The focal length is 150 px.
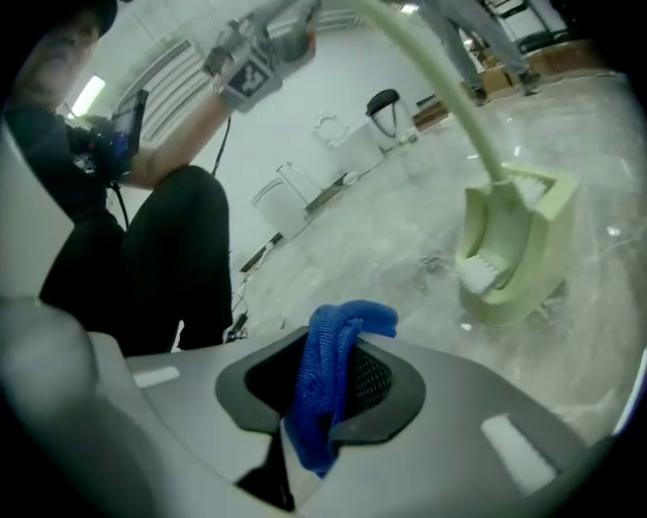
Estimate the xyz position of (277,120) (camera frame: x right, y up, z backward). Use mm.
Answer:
(-636, 1798, -1640)

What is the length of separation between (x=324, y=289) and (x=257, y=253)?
1.807m

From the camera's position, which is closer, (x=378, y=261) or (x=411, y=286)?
(x=411, y=286)

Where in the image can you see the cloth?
[329,373]

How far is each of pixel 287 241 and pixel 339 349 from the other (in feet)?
4.504

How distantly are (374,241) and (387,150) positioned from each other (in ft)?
6.542

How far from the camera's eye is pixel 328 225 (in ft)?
2.717

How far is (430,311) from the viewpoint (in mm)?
161

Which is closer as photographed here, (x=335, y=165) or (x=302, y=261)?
(x=302, y=261)

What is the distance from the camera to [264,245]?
6.405 feet

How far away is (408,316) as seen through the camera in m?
0.178

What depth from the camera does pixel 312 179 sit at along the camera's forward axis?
1.953m

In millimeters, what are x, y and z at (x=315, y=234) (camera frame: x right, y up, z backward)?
(-48, 109, -867)

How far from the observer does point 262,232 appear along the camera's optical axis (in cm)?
192.5

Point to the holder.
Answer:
(525, 244)

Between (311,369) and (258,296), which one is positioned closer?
(311,369)

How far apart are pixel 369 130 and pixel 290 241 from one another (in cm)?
130.0

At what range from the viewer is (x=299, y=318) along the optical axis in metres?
0.343

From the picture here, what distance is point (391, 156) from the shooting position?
1.194 meters
